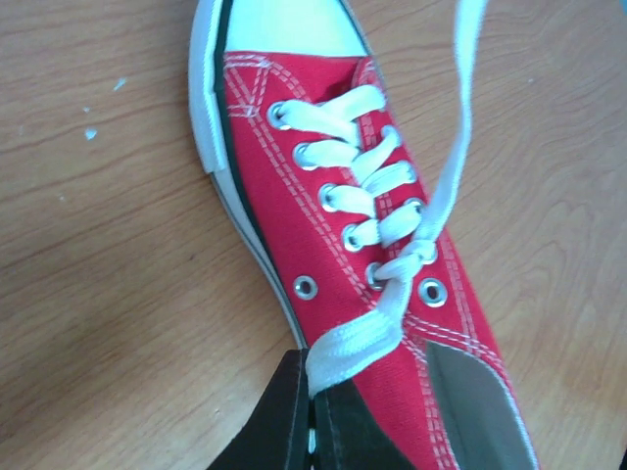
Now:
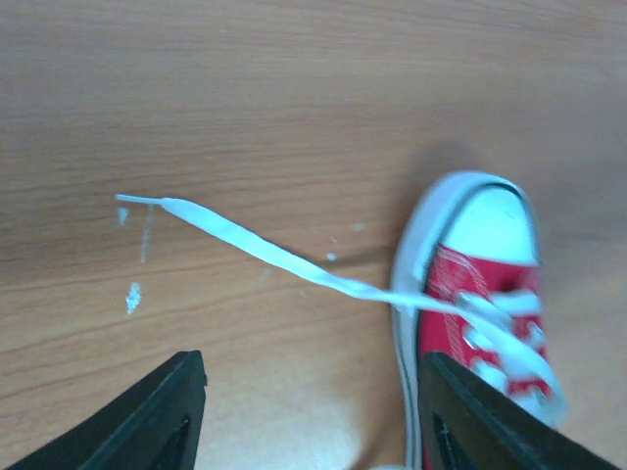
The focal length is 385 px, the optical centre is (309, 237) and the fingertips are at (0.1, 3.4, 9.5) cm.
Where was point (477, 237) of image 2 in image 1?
[270, 22]
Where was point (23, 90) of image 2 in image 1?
out of view
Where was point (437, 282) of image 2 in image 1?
[237, 103]
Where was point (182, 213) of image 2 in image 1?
out of view
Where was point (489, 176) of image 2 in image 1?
out of view
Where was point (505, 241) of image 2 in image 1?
[316, 24]
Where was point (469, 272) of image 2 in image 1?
[272, 73]
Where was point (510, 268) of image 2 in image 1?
[337, 63]
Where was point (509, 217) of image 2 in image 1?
out of view
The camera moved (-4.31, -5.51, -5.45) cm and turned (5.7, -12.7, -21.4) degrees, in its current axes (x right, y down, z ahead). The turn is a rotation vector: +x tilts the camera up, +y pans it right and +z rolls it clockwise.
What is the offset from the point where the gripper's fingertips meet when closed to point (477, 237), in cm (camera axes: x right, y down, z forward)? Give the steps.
Match in image 1: (270, 22)
Lens distortion: small
With the camera's turn undone = (270, 22) rotated by (-5.7, 12.7, 21.4) degrees = (426, 81)
Disparity in y = 81 - 237 = -156 px
Pixels from centre = 81 - 237 = -156 px
Depth = (focal length * move down - pixels from centre * move ahead) / disparity = (385 * (-5.51) - (-156) * (-5.45)) / (-156) = (-2121.35 - 850.2) / (-156) = -2971.55 / (-156) = 19.0 cm
Right of the camera = (x - centre x) * depth / focal length = (477 - 309) * 19.0 / 385 = 8.3 cm
Down from the camera = (y - centre y) * depth / focal length = (237 - 237) * 19.0 / 385 = 0.0 cm
From the fingertips = (right, down, depth) - fingertips = (8.3, 0.0, 19.0) - (0.1, 3.4, 9.5) = (8.2, -3.4, 9.5) cm
If I closed now, would that point be between the fingertips? no
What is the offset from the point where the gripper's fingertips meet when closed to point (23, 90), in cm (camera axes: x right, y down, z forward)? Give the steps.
Match in image 1: out of view, so can't triangulate
Depth by eye: about 16.8 cm
Right of the camera: about -12.7 cm
Down from the camera: about -6.5 cm
From the fingertips = (right, down, depth) - fingertips = (-12.7, -6.5, 16.8) - (0.1, 3.4, 9.5) = (-12.8, -9.9, 7.3) cm
If I closed now, would that point be between the fingertips? no
